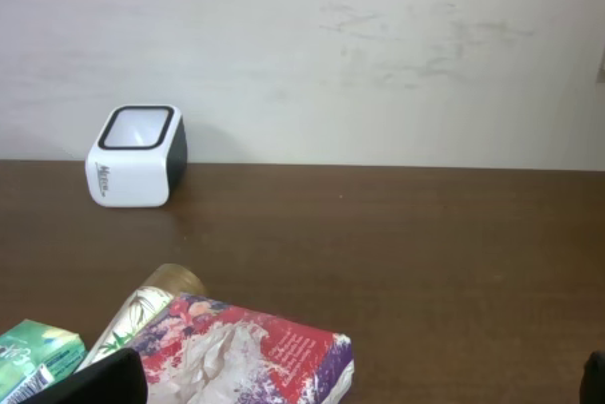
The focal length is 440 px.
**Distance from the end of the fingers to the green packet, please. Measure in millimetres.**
around 277 mm

